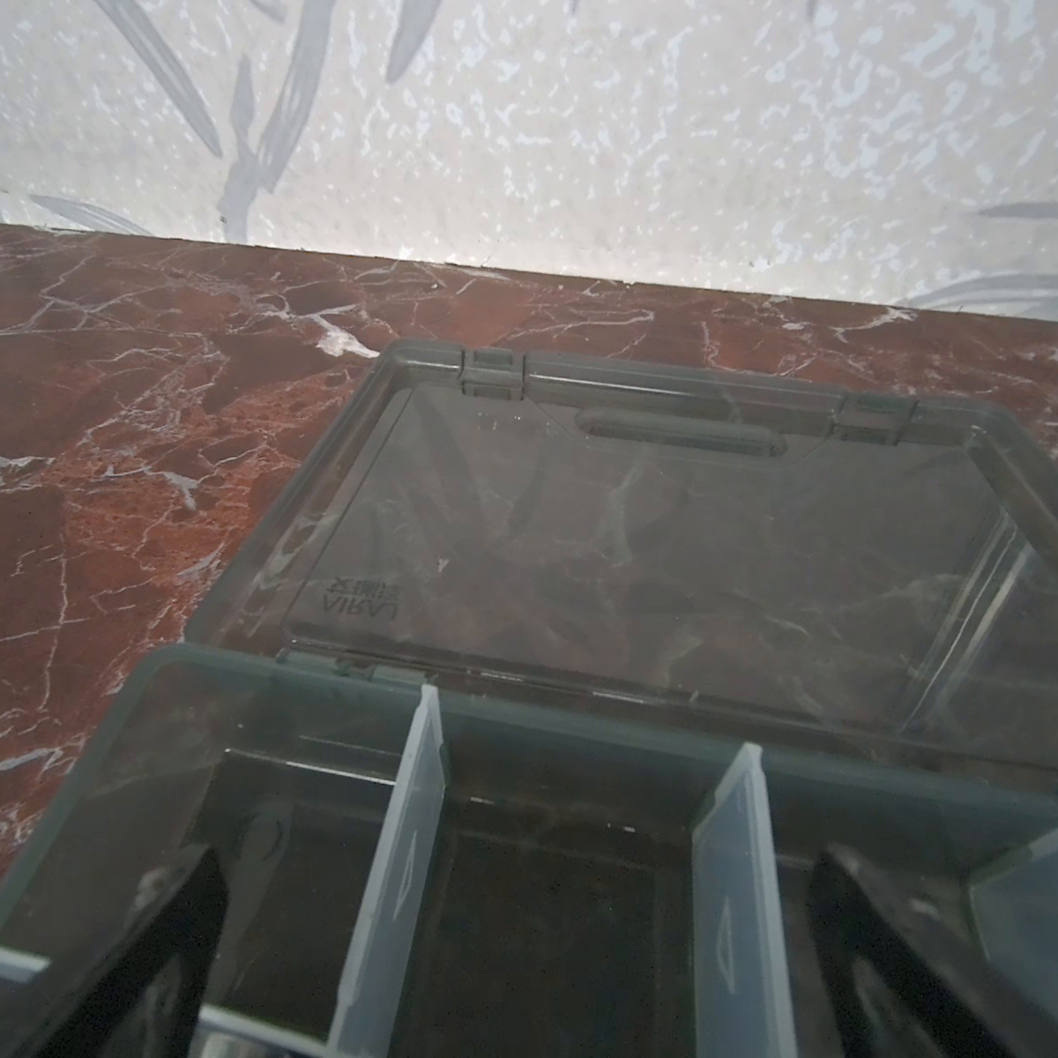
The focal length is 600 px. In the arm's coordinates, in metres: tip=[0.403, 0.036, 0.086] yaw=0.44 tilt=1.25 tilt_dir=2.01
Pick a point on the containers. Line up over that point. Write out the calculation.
Containers: pixel (545, 926)
Spot straight below the gripper: (510, 972)
Offset right in the image ≈ 0.009 m
Offset up in the image ≈ 0.009 m
Image right, in the arm's axes = (cos(yaw), sin(yaw)) = (cos(0.44), sin(0.44)) = (0.905, 0.426)
Image up, in the arm's axes = (-sin(yaw), cos(yaw)) = (-0.426, 0.905)
Move = offset right · image right + offset up · image up = 0.009 · (0.905, 0.426) + 0.009 · (-0.426, 0.905) = (0.004, 0.012) m
New position = tip + move = (0.403, 0.036) + (0.004, 0.012) = (0.407, 0.048) m
Length of the move = √(0.004² + 0.012²) = 0.013 m
Lined up before the move (within 0.02 m)? 0.013 < 0.02, so yes
